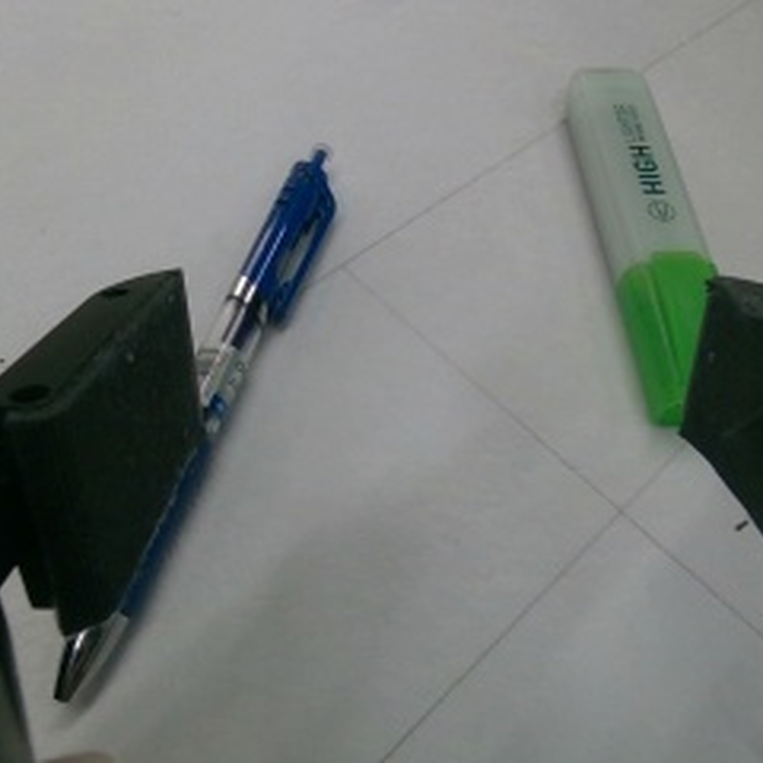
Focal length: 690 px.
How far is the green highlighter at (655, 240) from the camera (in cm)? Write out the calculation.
Real size ≈ 2.4 cm
Edges: (604, 255), (699, 228)
Size in pixels = sqrt((699 - 604)^2 + (255 - 228)^2) = 99 px
Distance from the camera = focal length * real size / size in pixels = 690 * 2.4 / 99 = 16.7 cm
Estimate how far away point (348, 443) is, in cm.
15.2
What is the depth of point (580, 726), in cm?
12.1
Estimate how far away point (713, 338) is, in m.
0.097
